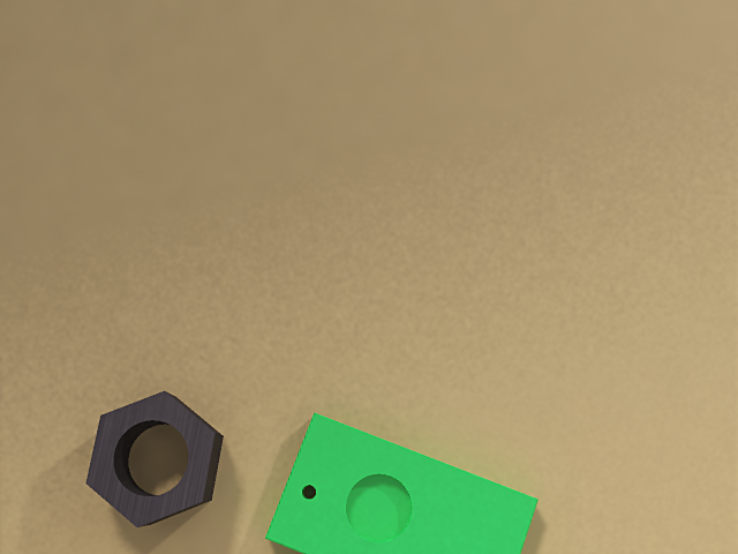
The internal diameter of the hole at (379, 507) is 2.2 cm.
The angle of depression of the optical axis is 77°.
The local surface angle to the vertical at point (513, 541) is 90°.
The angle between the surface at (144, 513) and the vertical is 90°.
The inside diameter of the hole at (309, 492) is 0.5 cm.
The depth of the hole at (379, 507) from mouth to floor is 0.4 cm.
